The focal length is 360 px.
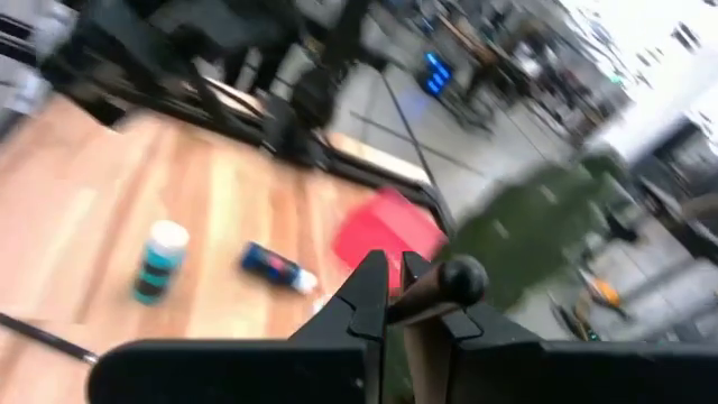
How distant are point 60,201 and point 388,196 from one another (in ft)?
1.61

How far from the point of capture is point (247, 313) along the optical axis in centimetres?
43.7

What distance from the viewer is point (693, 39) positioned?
408.1 centimetres

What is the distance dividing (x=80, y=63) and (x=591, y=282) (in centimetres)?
368.3

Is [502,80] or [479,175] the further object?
[502,80]

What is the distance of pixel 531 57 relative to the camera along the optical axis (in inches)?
194.69

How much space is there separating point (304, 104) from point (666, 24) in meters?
5.44

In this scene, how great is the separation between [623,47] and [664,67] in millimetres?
509

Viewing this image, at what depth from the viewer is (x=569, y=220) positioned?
0.701 feet

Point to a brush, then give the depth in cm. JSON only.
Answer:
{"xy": [432, 294], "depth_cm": 6.0}

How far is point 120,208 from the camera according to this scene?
1.462ft

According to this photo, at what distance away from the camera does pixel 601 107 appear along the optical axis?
468.7 cm

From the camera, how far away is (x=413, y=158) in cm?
341.3

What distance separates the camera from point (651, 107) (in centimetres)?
440.9

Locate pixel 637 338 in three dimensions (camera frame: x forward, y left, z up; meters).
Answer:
(2.768, -2.138, -1.034)

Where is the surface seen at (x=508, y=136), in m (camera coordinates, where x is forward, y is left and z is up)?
(5.215, -2.151, 0.960)

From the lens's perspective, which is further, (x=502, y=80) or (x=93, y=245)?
(x=502, y=80)

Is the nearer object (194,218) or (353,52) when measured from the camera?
(194,218)
